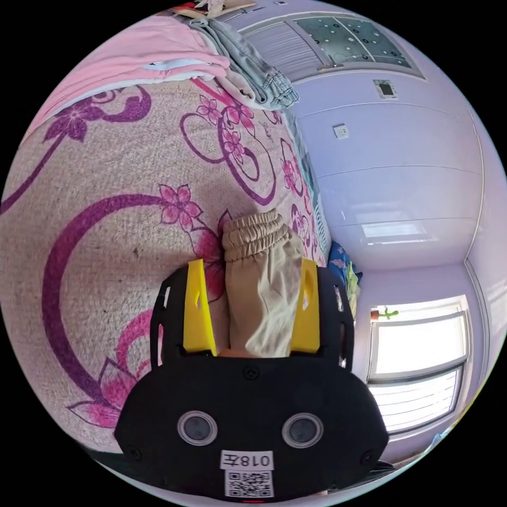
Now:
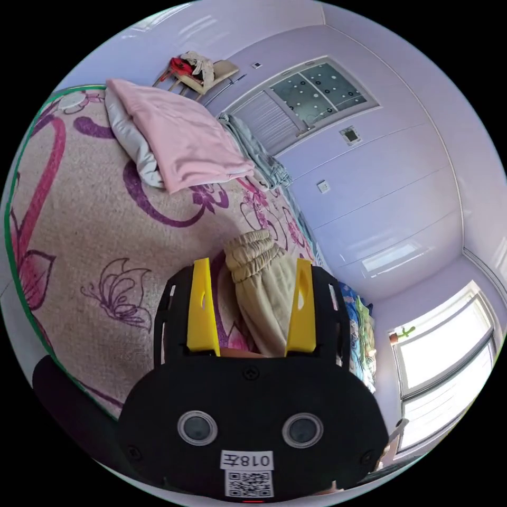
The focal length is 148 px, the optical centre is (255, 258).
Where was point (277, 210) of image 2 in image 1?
[269, 139]
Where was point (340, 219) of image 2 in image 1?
[352, 173]
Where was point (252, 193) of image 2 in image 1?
[223, 104]
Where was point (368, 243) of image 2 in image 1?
[376, 209]
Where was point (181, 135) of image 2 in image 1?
out of view
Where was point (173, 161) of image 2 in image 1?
out of view
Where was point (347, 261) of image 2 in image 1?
[348, 222]
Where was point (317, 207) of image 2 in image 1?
[328, 152]
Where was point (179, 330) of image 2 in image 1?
on the gripper
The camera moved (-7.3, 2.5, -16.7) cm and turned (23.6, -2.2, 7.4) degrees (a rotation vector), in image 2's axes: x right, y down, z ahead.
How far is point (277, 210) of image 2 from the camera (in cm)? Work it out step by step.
Same point in image 1: (269, 139)
Lens distortion: too large to triangulate
Depth by eye: about 64.0 cm
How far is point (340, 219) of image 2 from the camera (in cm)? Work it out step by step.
Same point in image 1: (352, 173)
Lens distortion: too large to triangulate
Depth by eye: about 136.9 cm
